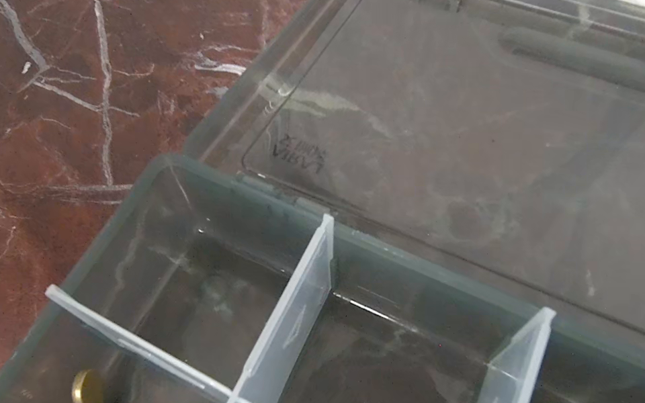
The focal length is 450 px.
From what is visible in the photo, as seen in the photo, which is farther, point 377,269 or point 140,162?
point 140,162

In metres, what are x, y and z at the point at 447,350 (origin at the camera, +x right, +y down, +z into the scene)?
(0.051, 0.059, 0.182)

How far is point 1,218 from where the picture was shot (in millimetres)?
227

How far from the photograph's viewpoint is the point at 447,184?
228mm

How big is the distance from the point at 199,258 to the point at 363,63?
0.139 metres

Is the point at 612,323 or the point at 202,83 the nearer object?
the point at 612,323

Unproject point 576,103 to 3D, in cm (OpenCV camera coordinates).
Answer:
(13.2, -4.5, 25.1)

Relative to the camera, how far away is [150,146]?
24.9 centimetres

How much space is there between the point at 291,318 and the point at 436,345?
2.76 inches

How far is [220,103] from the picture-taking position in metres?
0.216

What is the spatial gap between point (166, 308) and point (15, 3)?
0.242 m

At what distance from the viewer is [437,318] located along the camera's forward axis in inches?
6.87

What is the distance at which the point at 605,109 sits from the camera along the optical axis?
0.249 metres

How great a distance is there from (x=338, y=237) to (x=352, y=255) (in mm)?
10

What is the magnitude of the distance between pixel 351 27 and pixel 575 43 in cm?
12.5

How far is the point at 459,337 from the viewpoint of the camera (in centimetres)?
17.7

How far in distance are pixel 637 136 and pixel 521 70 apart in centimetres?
6.6

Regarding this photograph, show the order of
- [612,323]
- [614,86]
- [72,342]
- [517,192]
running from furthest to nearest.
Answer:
[614,86] > [517,192] > [612,323] > [72,342]

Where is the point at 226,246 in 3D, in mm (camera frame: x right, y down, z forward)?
(-45, 21, 210)

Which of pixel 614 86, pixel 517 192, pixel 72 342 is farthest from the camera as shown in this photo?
pixel 614 86

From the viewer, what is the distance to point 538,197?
22.2 cm

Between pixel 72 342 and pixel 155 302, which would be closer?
pixel 72 342

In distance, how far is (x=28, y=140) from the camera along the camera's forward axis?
0.254 m
